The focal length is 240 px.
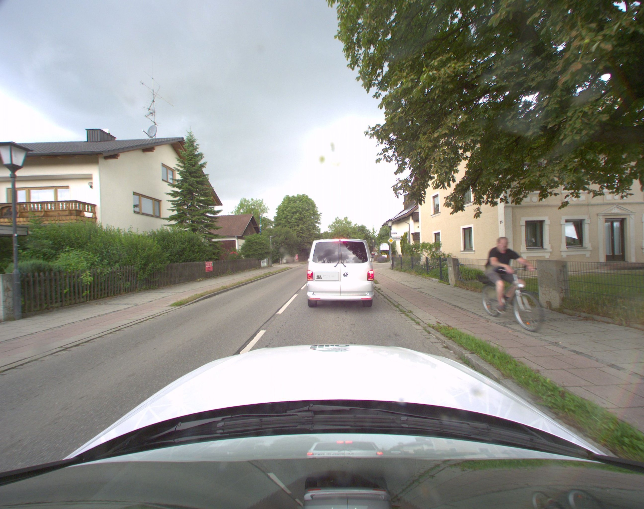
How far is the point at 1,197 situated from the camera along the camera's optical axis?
13531mm

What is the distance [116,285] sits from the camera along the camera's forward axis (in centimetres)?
869

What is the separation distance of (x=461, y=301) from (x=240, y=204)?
1840 inches

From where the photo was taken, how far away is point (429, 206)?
1918 cm

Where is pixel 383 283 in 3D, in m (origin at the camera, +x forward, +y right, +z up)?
(11.98, 2.83, -1.50)

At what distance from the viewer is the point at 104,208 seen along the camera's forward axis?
13044mm

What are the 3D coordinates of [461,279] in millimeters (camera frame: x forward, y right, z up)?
(11042, 6194, -1200)

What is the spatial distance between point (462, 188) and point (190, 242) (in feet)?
46.5

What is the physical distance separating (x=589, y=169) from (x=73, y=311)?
14673mm

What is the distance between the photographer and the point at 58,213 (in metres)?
11.9

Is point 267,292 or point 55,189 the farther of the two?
point 55,189

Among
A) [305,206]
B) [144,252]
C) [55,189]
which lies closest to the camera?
[144,252]

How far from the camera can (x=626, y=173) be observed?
4.15 m

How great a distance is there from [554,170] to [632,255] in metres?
13.5

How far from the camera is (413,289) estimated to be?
9571 mm

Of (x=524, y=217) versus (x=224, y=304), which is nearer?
(x=224, y=304)

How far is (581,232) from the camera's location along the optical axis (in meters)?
11.8

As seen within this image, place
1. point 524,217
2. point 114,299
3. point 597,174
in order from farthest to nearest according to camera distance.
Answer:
point 524,217 → point 114,299 → point 597,174

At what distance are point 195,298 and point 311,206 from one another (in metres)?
46.1

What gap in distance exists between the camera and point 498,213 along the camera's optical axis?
471 inches

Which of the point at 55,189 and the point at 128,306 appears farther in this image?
the point at 55,189

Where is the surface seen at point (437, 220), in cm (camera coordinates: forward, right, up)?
(1796, 830, 240)

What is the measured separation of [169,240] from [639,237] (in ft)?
80.3
